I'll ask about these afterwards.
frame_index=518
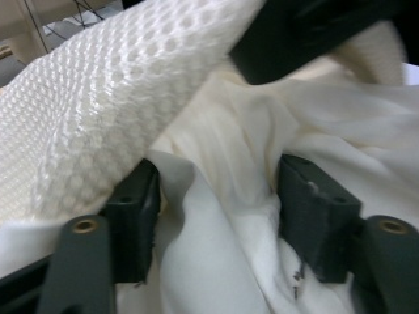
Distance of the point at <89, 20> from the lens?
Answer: I'd estimate 165.1 cm.
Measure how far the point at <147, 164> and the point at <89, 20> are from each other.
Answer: roughly 189.2 cm
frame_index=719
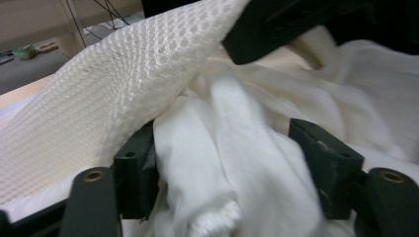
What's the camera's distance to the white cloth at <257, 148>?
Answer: About 7.8 cm from the camera.
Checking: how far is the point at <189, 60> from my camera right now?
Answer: 8.7 cm, roughly.
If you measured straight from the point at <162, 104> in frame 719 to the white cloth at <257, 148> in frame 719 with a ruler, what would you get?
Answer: Close to 4.2 cm.
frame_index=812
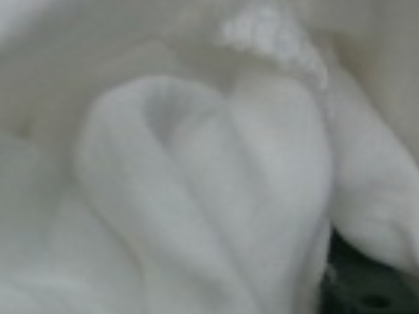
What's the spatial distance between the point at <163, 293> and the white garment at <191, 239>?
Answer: Straight line: 0.6 cm.
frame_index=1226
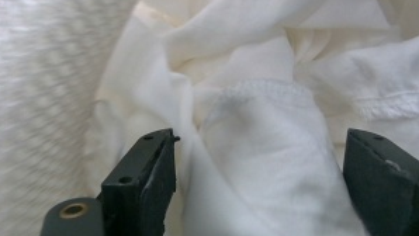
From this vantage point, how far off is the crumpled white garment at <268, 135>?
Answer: It's about 9.4 cm away.
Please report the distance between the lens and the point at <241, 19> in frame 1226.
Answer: About 12.5 cm.
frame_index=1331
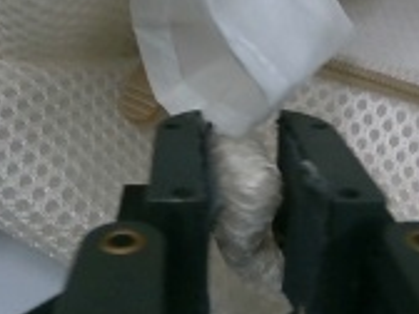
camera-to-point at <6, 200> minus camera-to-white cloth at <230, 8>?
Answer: By about 4.0 cm.
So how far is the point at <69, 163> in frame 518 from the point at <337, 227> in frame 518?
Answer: It comes to 6.9 cm.
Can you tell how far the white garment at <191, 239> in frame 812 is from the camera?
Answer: It's about 7.3 cm away.
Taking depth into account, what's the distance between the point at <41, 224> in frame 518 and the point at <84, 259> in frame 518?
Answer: I'd say 2.5 cm.
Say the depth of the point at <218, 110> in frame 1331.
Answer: 10.7 cm.
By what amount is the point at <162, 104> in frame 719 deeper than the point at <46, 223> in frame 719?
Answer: About 2.9 cm.
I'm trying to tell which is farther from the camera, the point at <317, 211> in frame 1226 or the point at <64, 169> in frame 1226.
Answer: The point at <64, 169> in frame 1226 is further.
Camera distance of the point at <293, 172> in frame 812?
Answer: The camera is 8.2 cm from the point at <293, 172> in frame 812.
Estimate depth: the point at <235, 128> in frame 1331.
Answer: I'd say 10.6 cm.
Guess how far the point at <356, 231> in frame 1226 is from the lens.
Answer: The camera is 8.5 cm from the point at <356, 231> in frame 1226.
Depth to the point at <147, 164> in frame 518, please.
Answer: I'd say 9.2 cm.
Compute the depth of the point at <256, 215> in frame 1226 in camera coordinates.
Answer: The point at <256, 215> in frame 1226 sits about 8.7 cm away.
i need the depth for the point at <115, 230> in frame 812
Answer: Its depth is about 7.7 cm.
